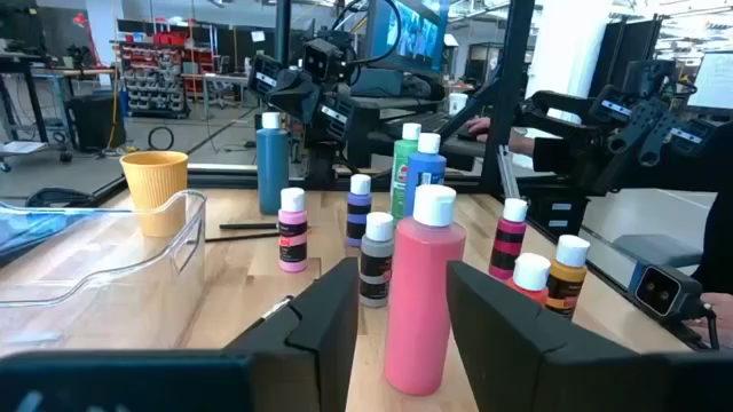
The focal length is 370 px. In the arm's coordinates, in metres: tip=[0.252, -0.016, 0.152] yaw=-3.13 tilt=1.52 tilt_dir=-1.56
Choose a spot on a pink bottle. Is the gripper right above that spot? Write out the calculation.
Pink bottle: at (291, 215)
Where the gripper would land: below the picture
Error right in the picture ~ -0.094 m
Error up in the picture ~ 0.301 m
Picture right, in the arm's axes = (cos(yaw), sin(yaw)) = (cos(-3.13), sin(-3.13)) = (-1.000, -0.012)
Picture up, in the arm's axes = (-sin(yaw), cos(yaw)) = (0.012, -1.000)
Move = error right * picture right + error up * picture up = -0.094 * (-1.000, -0.012) + 0.301 * (0.012, -1.000) = (0.098, -0.300) m
Goal = tip + move = (0.252, -0.016) + (0.098, -0.300) = (0.350, -0.316) m
Length of the move = sqrt(0.098**2 + (-0.300)**2) = 0.316 m
Lined up (within 0.02 m)? 0.316 >= 0.02, so no
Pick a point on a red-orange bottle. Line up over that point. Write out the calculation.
Red-orange bottle: at (535, 269)
Where the gripper would land: below the picture
Error right in the picture ~ 0.130 m
Error up in the picture ~ 0.164 m
Picture right, in the arm's axes = (cos(yaw), sin(yaw)) = (cos(-3.13), sin(-3.13)) = (-1.000, -0.012)
Picture up, in the arm's axes = (-sin(yaw), cos(yaw)) = (0.012, -1.000)
Move = error right * picture right + error up * picture up = 0.130 * (-1.000, -0.012) + 0.164 * (0.012, -1.000) = (-0.128, -0.166) m
Goal = tip + move = (0.252, -0.016) + (-0.128, -0.166) = (0.124, -0.182) m
Length of the move = sqrt((-0.128)**2 + (-0.166)**2) = 0.210 m
Lined up already (within 0.02 m)? 0.210 >= 0.02, so no
